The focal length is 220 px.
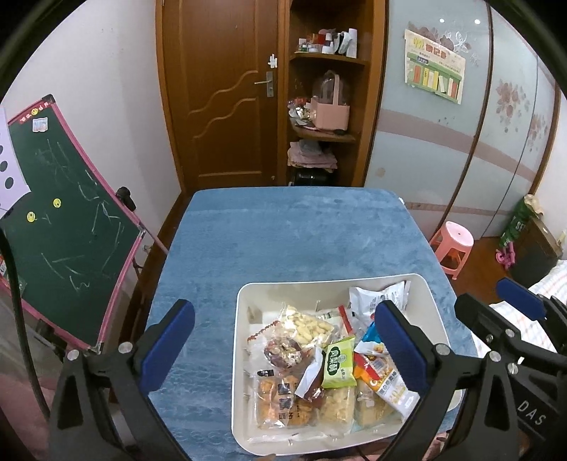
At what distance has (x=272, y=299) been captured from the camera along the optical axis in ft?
1.129

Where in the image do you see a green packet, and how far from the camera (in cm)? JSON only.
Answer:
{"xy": [338, 362], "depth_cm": 24.5}

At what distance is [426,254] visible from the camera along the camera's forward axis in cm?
46.9

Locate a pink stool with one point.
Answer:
[454,248]

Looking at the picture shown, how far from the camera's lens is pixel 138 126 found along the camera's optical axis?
981 mm

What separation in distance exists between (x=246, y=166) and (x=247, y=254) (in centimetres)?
136.5

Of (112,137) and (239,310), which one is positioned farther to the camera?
(112,137)

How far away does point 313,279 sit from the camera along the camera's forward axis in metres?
0.427

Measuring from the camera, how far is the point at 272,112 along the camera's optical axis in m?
1.361

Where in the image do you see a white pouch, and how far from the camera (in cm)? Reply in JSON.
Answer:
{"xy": [376, 296], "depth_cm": 31.2}

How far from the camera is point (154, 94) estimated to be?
106.4 centimetres

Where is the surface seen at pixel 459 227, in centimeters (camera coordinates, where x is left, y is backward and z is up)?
(-121.3, -112.3, 8.6)

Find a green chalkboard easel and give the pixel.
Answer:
(71, 227)

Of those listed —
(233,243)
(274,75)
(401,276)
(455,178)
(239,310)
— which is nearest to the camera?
(239,310)

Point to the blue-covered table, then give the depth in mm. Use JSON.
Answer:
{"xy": [284, 234], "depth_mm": 517}

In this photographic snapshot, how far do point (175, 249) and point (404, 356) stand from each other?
51.1 centimetres

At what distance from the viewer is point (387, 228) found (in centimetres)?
53.8

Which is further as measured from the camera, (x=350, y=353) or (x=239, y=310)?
(x=239, y=310)

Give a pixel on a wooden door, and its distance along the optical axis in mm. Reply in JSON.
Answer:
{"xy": [220, 99], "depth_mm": 1263}

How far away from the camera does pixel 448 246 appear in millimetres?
1085

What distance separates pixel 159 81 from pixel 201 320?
1632mm

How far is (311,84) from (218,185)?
111.0cm

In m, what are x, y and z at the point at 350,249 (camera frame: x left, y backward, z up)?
(-0.158, -0.485, -0.021)
